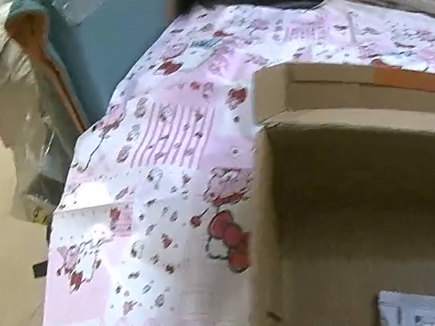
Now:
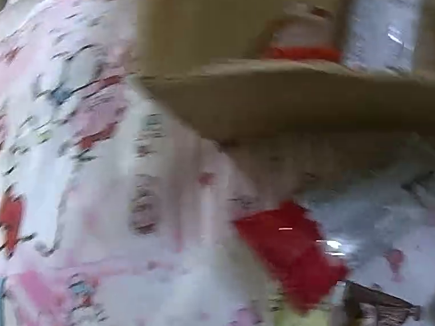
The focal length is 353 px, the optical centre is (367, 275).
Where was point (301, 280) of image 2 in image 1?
out of view
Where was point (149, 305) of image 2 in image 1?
out of view
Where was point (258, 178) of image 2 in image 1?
out of view
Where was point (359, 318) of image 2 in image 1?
out of view
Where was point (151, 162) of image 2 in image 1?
out of view
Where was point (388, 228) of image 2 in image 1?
out of view
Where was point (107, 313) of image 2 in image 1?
out of view
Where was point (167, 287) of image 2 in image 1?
out of view
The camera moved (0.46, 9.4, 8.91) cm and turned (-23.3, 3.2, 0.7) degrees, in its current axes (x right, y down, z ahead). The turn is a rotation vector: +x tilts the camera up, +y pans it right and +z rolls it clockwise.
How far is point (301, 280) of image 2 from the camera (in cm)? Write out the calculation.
In image 1: out of view, so can't triangulate
Depth ≈ 12.0 cm
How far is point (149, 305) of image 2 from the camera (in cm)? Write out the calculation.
In image 1: out of view, so can't triangulate
Depth ≈ 13.0 cm
